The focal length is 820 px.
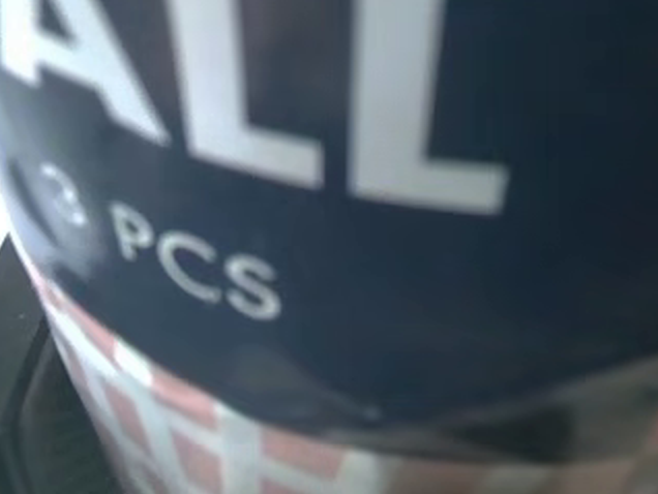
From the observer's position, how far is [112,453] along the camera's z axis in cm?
6.5

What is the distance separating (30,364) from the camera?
62 millimetres

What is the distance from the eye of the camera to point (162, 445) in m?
0.058

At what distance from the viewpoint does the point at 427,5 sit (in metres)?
0.034

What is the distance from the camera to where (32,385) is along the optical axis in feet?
0.202

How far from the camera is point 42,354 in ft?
0.208

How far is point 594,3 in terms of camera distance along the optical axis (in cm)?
3.4

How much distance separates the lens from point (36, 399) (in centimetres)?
6.1

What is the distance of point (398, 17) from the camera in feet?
0.114
